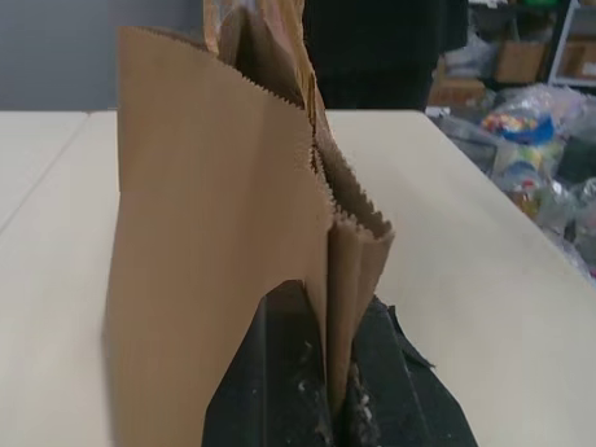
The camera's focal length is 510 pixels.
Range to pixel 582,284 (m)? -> Pixel 582,284 has a depth from the camera of 0.362m.
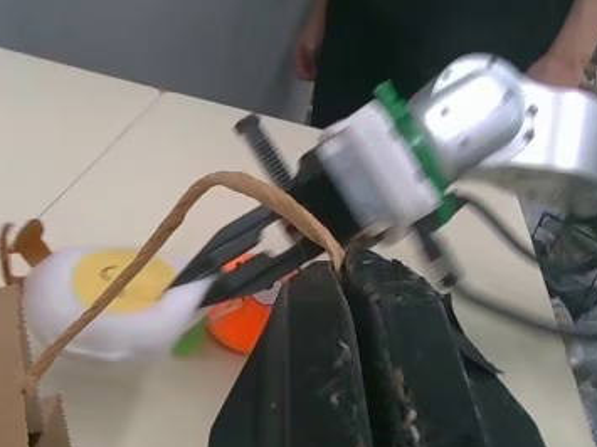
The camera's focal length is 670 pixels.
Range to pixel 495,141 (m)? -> Pixel 495,141 has a depth from the camera of 0.297m.
